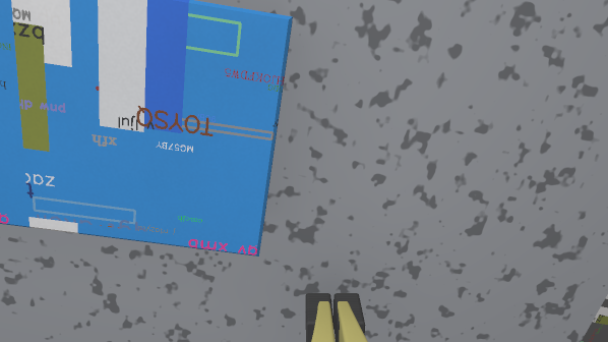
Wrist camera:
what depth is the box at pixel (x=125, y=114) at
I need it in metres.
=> roughly 0.092 metres
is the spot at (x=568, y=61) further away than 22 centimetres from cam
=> no
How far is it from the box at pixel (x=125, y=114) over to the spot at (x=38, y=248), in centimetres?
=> roughly 7.4 centimetres
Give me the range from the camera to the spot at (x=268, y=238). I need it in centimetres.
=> roughly 13.2 centimetres
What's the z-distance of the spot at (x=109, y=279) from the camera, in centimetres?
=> roughly 13.5 centimetres
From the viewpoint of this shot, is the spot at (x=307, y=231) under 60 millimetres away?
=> no
